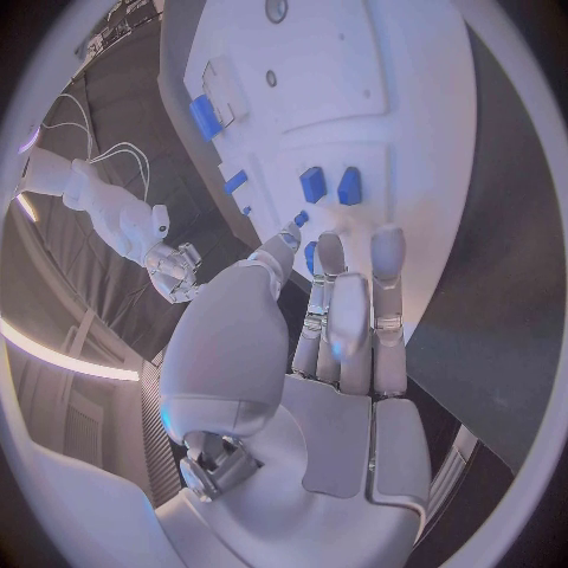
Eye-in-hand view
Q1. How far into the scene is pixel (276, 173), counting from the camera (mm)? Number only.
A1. 193

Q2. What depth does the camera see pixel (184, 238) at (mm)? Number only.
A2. 991

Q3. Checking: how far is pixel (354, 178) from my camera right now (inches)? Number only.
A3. 4.1

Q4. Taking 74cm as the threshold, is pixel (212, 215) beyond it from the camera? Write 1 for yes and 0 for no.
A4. 1

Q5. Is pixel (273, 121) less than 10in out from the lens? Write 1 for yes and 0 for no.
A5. 1

